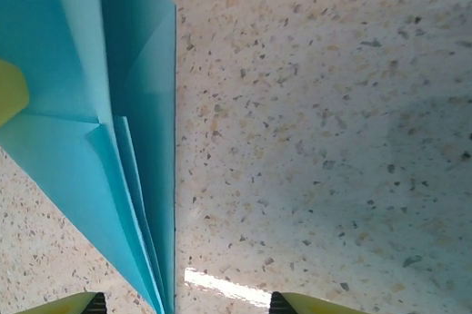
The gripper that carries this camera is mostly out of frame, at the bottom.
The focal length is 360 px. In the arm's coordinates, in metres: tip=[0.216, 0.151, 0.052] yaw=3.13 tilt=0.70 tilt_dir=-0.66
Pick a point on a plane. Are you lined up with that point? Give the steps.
Plane: pixel (72, 93)
Spot straight below the gripper: (259, 264)
Offset right in the picture ~ -0.062 m
Offset up in the picture ~ 0.064 m
Picture right, in the arm's axes = (cos(yaw), sin(yaw)) = (cos(3.13), sin(3.13)) = (-1.000, 0.012)
Picture up, in the arm's axes = (-sin(yaw), cos(yaw)) = (-0.012, -1.000)
Move = offset right * picture right + offset up * picture up = -0.062 * (-1.000, 0.012) + 0.064 * (-0.012, -1.000) = (0.061, -0.065) m
Goal = tip + move = (0.216, 0.151) + (0.061, -0.065) = (0.277, 0.086) m
Length of the move = sqrt(0.061**2 + (-0.065)**2) = 0.089 m
Lined up (within 0.02 m)? 0.089 >= 0.02, so no
